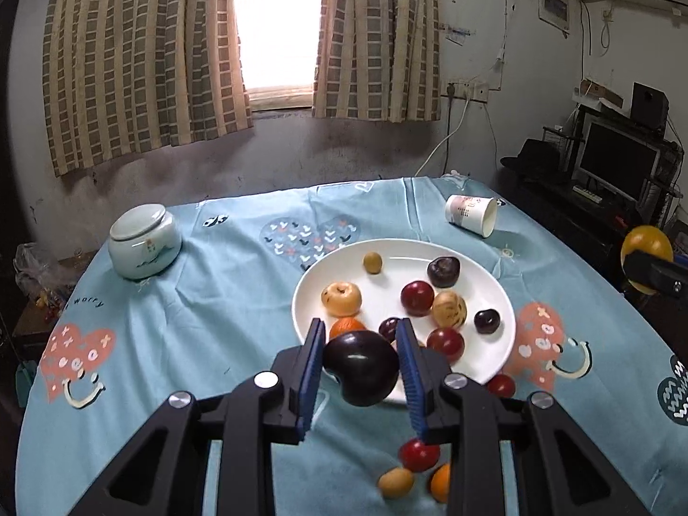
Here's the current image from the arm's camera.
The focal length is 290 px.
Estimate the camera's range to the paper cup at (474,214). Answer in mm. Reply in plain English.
471 millimeters or so.

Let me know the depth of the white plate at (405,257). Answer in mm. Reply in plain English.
I'd say 418 millimeters.

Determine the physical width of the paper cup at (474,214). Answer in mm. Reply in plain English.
Maybe 60 millimeters.

